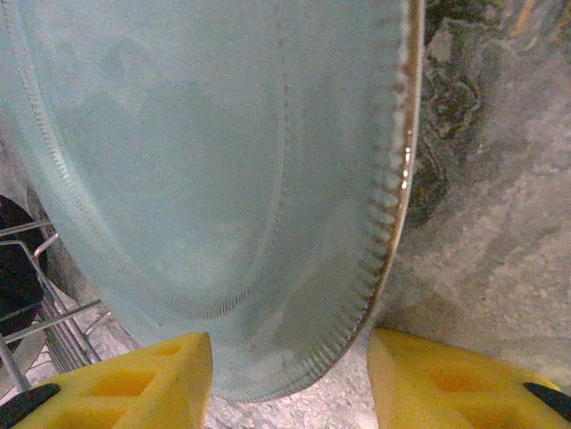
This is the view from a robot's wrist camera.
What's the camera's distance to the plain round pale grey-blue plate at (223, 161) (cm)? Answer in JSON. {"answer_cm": 11}
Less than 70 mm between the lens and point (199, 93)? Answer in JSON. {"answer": false}
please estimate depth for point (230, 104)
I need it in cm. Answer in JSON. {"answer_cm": 10}
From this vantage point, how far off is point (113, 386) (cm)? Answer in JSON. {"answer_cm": 7}
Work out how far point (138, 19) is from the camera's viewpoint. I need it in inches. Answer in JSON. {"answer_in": 4}
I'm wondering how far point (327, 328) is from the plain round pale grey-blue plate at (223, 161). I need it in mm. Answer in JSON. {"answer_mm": 58}
